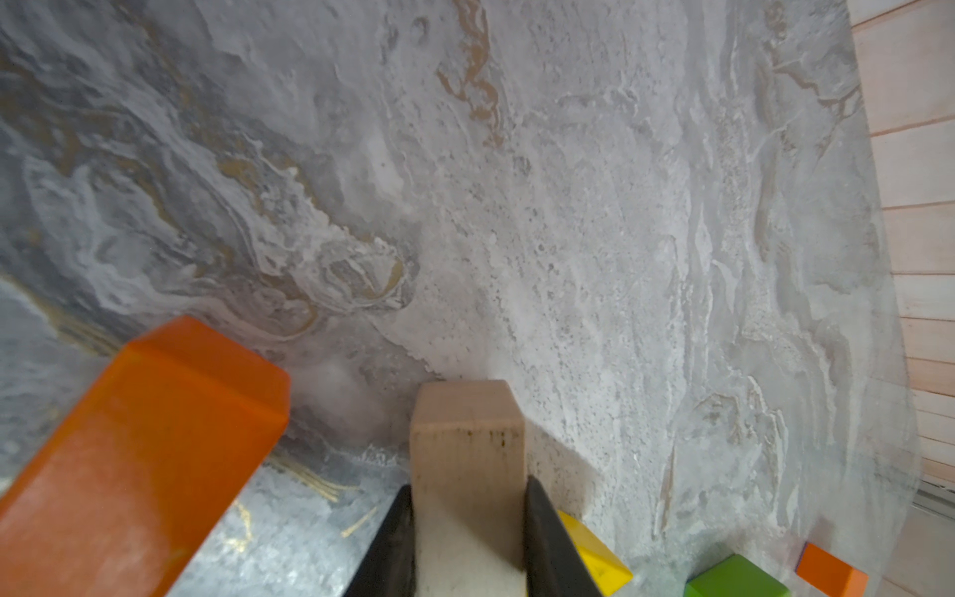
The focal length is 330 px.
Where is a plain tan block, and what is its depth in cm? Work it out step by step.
Pixel: (469, 458)
Endpoints: (411, 490), (524, 488)
Span in pixels = sqrt((524 - 411)**2 + (490 - 488)**2) = 113 px
Physical span ~ 2.7 cm
Distance = focal length * physical span / span in pixels = 330 * 2.7 / 113 = 7.9 cm
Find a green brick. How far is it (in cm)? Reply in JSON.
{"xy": [734, 579], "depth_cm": 20.9}
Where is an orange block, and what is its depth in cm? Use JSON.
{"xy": [114, 504], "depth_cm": 5.8}
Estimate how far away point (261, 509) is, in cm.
9.2
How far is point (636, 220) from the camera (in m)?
0.141
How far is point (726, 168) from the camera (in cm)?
16.4
